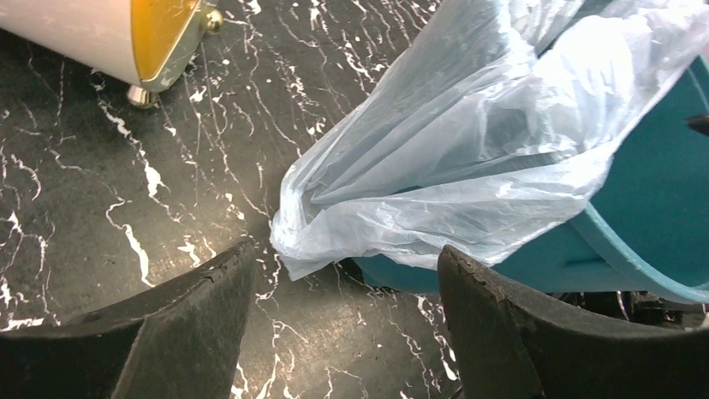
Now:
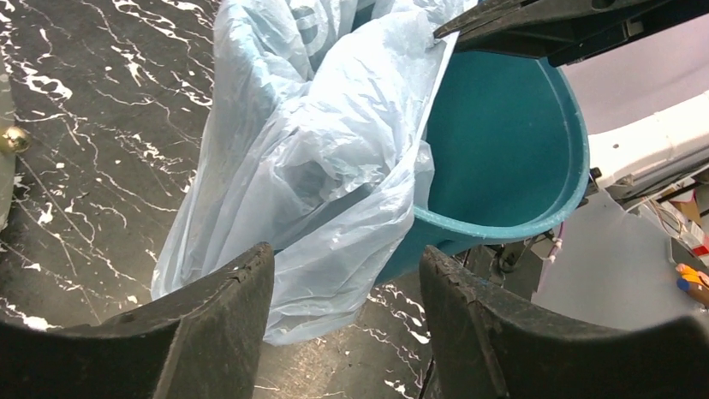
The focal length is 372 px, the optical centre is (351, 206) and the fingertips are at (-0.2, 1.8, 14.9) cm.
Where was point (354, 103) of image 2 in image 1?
[590, 72]
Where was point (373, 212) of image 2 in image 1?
[554, 180]
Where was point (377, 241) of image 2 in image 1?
[545, 207]
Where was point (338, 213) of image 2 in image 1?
[515, 170]
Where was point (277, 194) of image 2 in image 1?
[470, 129]
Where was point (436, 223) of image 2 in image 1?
[601, 228]
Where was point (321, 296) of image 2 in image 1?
[461, 239]
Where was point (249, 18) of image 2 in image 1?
out of view
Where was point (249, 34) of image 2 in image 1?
out of view
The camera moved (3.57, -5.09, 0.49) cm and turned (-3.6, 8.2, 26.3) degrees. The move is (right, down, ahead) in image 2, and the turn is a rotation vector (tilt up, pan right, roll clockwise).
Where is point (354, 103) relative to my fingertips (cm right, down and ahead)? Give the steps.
Match in image 1: (590, 72)
Lens distortion: small
Without the rotation = (590, 72) rotated by (3.6, -8.2, -26.3) degrees = (445, -23)
Shift in y = -23 − 103 = -126 px
Pixels from centre = -23 − 206 = -229 px
Depth = (focal length × move down − pixels from centre × move ahead) / shift = (372 × (-5.09) − (-229) × 0.49) / (-126) = (-1893.48 − (-112.21)) / (-126) = -1781.27 / (-126) = 14.1 cm
Right of the camera = (x − centre x) × depth / focal length = (354 − 351) × 14.1 / 372 = 0.1 cm
Down from the camera = (y − centre y) × depth / focal length = (103 − 206) × 14.1 / 372 = -3.9 cm
From the fingertips = (right, down, depth) − fingertips = (0.1, -3.9, 14.1) − (-0.2, 1.8, 14.9) = (0.3, -5.7, -0.8) cm
Would closing now pinch that exact spot? no
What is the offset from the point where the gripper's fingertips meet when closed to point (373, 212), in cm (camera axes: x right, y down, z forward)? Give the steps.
Match in image 1: (554, 180)
Lens distortion: small
Without the rotation = (554, 180) rotated by (3.6, -8.2, -26.3) degrees = (458, 88)
Shift in y = 88 − 212 = -124 px
Pixels from centre = 88 − 206 = -118 px
Depth = (focal length × move down − pixels from centre × move ahead) / shift = (372 × (-5.09) − (-118) × 0.49) / (-124) = (-1893.48 − (-57.82)) / (-124) = -1835.66 / (-124) = 14.8 cm
Right of the camera = (x − centre x) × depth / focal length = (373 − 351) × 14.8 / 372 = 0.9 cm
Down from the camera = (y − centre y) × depth / focal length = (212 − 206) × 14.8 / 372 = 0.2 cm
From the fingertips = (right, down, depth) − fingertips = (0.9, 0.2, 14.8) − (-0.2, 1.8, 14.9) = (1.1, -1.6, -0.1) cm
Would closing now pinch that exact spot? maybe
